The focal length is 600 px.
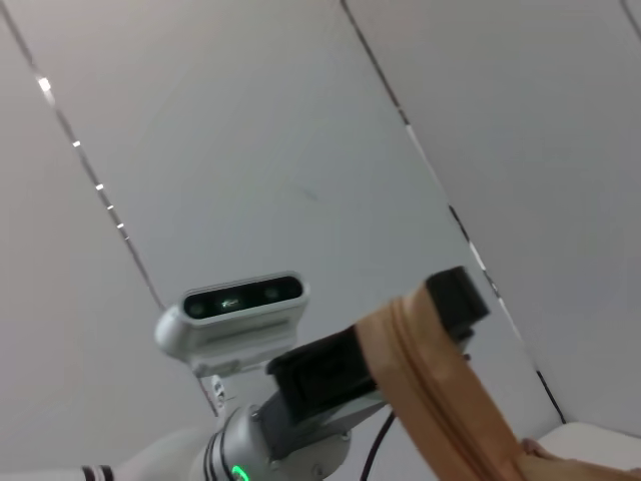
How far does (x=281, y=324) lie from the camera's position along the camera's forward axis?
1.170 ft

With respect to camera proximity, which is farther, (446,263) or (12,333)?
(446,263)

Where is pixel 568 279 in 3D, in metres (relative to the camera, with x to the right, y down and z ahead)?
(0.274, 0.043, 0.694)

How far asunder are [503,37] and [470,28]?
4.7 centimetres

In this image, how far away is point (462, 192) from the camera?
788mm

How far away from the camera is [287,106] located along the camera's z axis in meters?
0.789

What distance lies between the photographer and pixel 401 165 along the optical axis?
811mm

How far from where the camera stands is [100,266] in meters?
0.730

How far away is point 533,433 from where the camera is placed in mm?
814

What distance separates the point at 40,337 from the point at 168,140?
10.88 inches

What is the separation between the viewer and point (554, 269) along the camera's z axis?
0.706 m

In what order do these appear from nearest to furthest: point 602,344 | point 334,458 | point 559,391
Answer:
point 334,458, point 602,344, point 559,391

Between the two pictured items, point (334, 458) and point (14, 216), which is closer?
point (334, 458)

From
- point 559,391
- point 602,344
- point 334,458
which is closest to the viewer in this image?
point 334,458

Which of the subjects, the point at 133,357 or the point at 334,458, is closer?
the point at 334,458

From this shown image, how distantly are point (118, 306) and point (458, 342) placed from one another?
1.991 feet

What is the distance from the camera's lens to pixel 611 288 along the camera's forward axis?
0.647 meters

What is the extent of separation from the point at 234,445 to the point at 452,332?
5.91 inches

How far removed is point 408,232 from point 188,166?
29.6 centimetres

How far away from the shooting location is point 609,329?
67.6cm

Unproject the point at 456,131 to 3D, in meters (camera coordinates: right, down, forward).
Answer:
(0.158, -0.135, 0.746)

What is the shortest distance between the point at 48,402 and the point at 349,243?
1.326 ft

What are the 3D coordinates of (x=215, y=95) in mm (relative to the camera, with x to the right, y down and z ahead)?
(-141, -185, 772)
